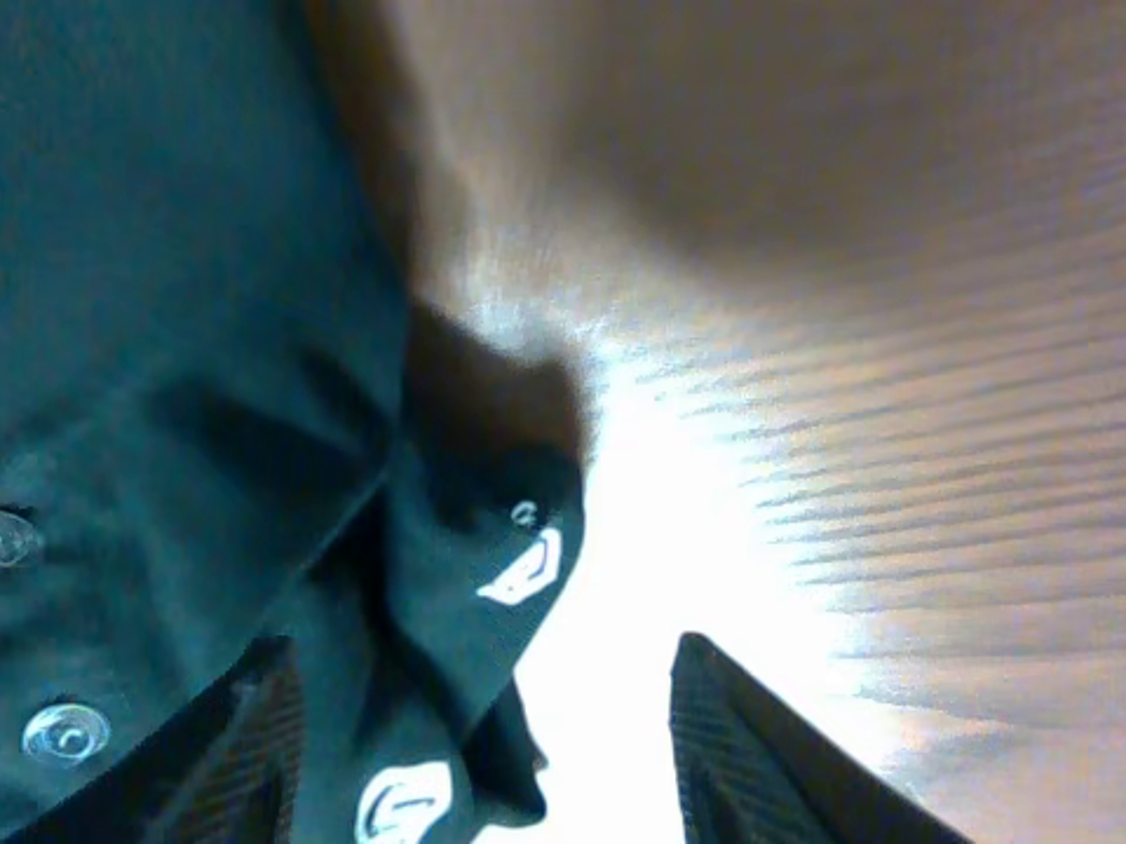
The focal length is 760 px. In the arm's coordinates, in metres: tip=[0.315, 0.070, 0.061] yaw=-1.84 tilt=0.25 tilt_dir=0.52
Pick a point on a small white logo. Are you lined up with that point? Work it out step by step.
Small white logo: pixel (531, 573)
Spot straight below the gripper: (526, 547)
Offset right in the picture: about 0.001 m
Offset up in the picture: about -0.006 m
Picture right, in the arm's axes = (cos(yaw), sin(yaw)) = (cos(-1.84), sin(-1.84)) = (-0.266, -0.964)
Picture up, in the arm's axes = (-sin(yaw), cos(yaw)) = (0.964, -0.266)
Move = offset right * picture right + offset up * picture up = 0.001 * (-0.266, -0.964) + (-0.006) * (0.964, -0.266) = (-0.006, 0.001) m
Goal = tip + move = (0.315, 0.070) + (-0.006, 0.001) = (0.309, 0.071) m
Length of the move = sqrt((-0.006)^2 + 0.001^2) = 0.006 m
Lined up (within 0.02 m)? 0.006 < 0.02, so yes
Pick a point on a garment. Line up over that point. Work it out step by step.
Garment: pixel (104, 491)
Spot straight below the gripper: (526, 547)
Offset right in the picture: about -0.073 m
Offset up in the picture: about 0.011 m
Picture right, in the arm's axes = (cos(yaw), sin(yaw)) = (cos(-1.84), sin(-1.84)) = (-0.266, -0.964)
Picture up, in the arm's axes = (-sin(yaw), cos(yaw)) = (0.964, -0.266)
Move = offset right * picture right + offset up * picture up = -0.073 * (-0.266, -0.964) + 0.011 * (0.964, -0.266) = (0.030, 0.067) m
Goal = tip + move = (0.315, 0.070) + (0.030, 0.067) = (0.345, 0.137) m
Length of the move = sqrt(0.030^2 + 0.067^2) = 0.073 m
Lined up to begin with (within 0.02 m)? 0.073 >= 0.02, so no
